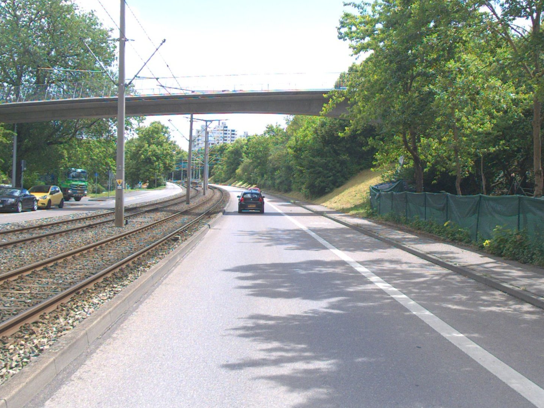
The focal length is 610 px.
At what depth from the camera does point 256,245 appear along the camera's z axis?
18153mm

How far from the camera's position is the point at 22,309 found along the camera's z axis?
863cm

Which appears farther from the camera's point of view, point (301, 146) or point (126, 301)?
point (301, 146)

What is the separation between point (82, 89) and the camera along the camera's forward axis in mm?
48255

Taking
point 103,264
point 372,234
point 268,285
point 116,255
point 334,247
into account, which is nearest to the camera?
point 268,285

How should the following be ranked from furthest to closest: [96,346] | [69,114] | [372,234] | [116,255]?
[69,114]
[372,234]
[116,255]
[96,346]

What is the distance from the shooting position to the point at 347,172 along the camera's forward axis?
191 ft

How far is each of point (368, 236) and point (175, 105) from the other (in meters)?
22.9

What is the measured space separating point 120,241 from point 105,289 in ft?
31.1

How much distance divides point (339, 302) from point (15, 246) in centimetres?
1091

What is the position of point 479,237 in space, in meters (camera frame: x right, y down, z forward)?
(5.48, 0.84, 15.93)

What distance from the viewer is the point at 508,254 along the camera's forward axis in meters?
13.5

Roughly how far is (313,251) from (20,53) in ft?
119

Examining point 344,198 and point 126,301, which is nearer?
point 126,301

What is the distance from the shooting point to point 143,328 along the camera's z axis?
23.0 ft

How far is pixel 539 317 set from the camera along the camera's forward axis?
25.8ft

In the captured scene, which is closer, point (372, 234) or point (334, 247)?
point (334, 247)

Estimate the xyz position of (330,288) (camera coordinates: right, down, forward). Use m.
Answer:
(0.97, 1.34, 10.03)

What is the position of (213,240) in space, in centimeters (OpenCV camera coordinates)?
(-190, 114, 1971)

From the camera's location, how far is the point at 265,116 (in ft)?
140

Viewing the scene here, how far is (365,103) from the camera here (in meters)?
24.7

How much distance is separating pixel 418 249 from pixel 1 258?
1024 cm

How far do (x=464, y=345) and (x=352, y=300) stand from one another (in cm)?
274
